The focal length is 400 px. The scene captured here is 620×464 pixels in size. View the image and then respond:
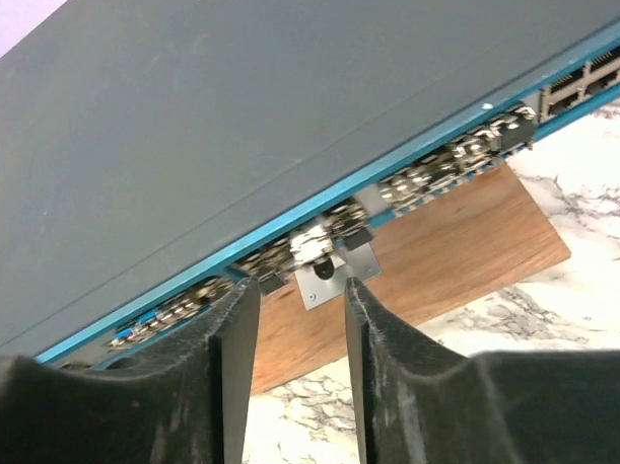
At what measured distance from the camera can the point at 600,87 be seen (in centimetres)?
13.7

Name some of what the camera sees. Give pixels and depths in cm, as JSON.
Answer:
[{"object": "pale silvery plug", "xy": [316, 247], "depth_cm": 15.0}]

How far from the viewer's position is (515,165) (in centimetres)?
42.7

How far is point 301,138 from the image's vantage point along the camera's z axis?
15.9cm

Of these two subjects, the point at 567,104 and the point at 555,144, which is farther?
the point at 555,144

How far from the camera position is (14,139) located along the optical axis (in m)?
0.274

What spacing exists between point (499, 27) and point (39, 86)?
0.995 ft

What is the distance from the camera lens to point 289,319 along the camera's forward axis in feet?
1.563

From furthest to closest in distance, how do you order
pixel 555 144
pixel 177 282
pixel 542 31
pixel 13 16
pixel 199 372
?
pixel 13 16
pixel 555 144
pixel 177 282
pixel 542 31
pixel 199 372

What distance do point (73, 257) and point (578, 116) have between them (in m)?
0.232

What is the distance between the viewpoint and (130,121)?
218 mm

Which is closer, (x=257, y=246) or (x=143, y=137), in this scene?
(x=257, y=246)

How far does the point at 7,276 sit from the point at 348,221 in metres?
0.193

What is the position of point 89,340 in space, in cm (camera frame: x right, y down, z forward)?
(-9.9, 4.9, 17.8)

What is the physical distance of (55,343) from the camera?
18.2cm

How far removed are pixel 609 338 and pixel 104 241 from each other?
39.3 centimetres

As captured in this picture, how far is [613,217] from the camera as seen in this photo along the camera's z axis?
14.35 inches

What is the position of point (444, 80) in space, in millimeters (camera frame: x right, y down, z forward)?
(48, -54, 140)
